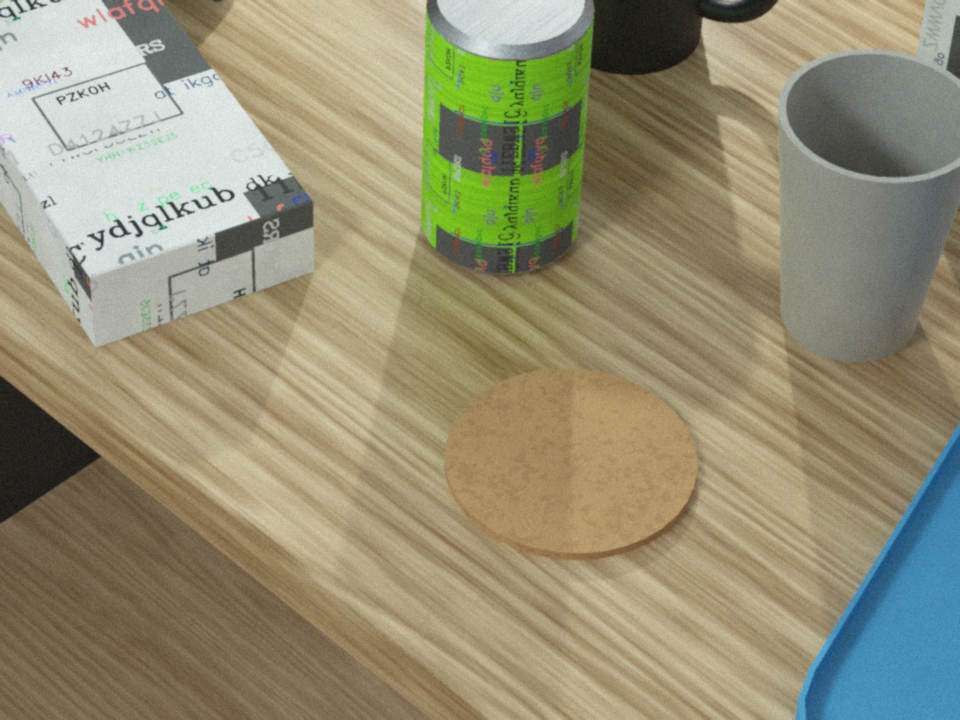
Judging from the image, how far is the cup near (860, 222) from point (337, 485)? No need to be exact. Best guess: 22 centimeters.
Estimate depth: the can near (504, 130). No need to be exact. Depth: 118 centimeters.
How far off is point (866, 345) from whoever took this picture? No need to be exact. Roughly 120 centimeters from the viewpoint.
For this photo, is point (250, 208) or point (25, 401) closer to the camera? Point (250, 208) is closer to the camera.
